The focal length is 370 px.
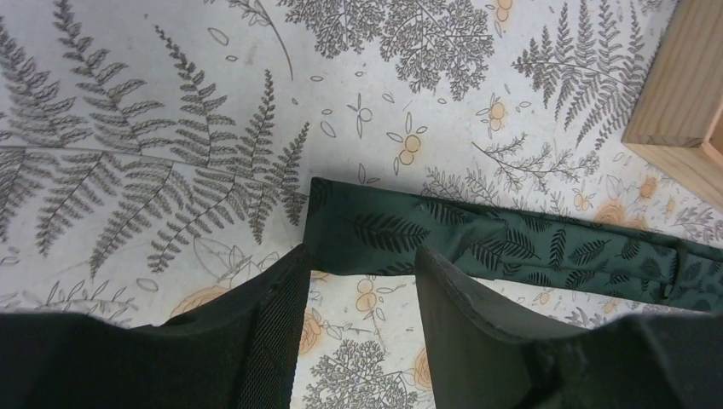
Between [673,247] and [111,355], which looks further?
[673,247]

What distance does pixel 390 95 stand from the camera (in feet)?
0.611

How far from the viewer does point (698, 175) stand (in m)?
0.281

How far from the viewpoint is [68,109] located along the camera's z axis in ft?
0.438

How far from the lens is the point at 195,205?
0.159 meters

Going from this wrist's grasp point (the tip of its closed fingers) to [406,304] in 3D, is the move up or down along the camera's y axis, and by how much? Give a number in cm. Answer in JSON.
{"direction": "down", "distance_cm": 3.9}

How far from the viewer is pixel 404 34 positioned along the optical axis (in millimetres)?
182

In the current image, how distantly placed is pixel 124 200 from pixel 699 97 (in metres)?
0.335

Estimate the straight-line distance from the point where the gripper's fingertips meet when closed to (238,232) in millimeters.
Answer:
61

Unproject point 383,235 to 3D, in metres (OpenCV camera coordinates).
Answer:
(0.009, 0.014, 0.187)

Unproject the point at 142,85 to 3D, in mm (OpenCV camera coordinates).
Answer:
(-86, -48, 141)

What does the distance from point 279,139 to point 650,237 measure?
1.065 ft

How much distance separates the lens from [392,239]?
190mm

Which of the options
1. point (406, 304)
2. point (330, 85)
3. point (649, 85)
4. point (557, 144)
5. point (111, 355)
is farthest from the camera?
point (649, 85)

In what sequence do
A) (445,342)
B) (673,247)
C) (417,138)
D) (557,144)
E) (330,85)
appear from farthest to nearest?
(673,247)
(557,144)
(417,138)
(330,85)
(445,342)

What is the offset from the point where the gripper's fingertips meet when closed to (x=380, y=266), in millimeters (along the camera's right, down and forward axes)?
(9, 12, 45)

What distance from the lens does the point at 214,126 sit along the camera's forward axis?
0.155 m

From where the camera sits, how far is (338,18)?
16.7 cm

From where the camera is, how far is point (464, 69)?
7.91 inches

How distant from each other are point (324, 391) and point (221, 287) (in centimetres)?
9.0

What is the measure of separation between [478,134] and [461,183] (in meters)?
0.030

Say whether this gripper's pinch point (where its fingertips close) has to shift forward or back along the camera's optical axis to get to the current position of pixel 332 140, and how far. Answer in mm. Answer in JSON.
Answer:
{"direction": "forward", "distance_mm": 29}

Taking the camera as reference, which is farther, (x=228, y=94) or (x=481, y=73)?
(x=481, y=73)

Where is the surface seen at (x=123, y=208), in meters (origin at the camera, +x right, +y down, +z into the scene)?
(-0.098, 0.000, 0.148)

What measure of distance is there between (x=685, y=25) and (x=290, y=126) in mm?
289

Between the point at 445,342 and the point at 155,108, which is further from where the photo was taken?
the point at 155,108
